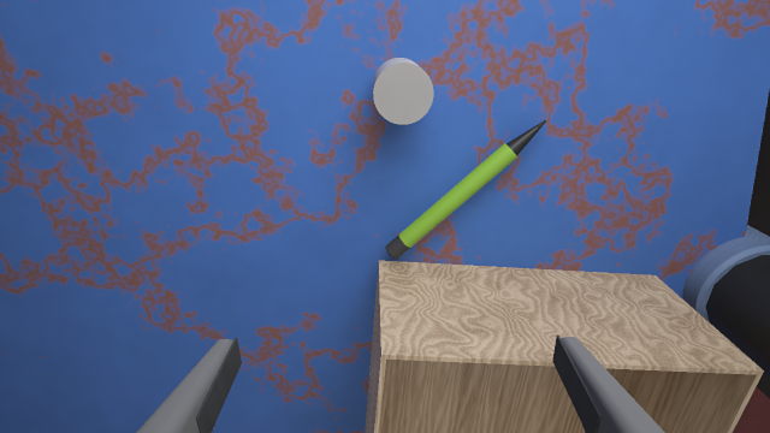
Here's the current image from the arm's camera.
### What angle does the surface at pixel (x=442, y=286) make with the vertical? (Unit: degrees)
0

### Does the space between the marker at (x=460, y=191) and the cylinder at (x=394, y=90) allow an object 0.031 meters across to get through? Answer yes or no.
Yes.

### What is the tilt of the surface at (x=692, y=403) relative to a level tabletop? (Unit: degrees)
90

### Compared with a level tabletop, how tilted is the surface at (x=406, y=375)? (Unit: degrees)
0

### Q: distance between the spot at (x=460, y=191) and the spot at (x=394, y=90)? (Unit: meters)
0.095

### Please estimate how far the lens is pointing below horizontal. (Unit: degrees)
67

